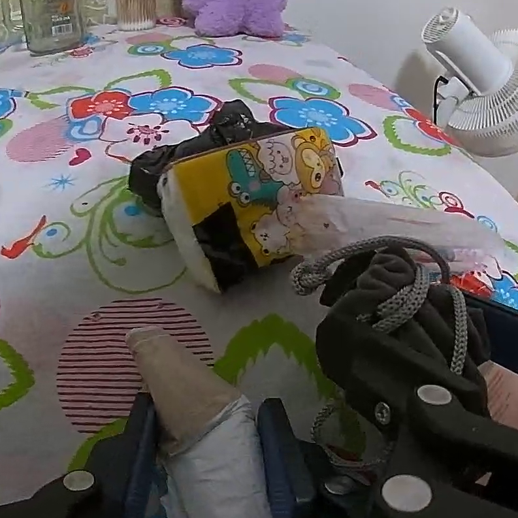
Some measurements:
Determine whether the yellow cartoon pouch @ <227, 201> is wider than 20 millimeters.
Yes
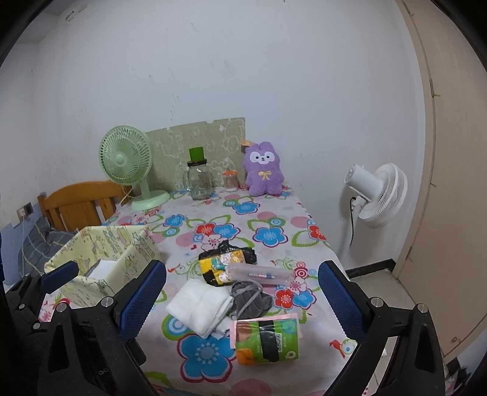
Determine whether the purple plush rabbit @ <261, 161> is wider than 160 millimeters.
No
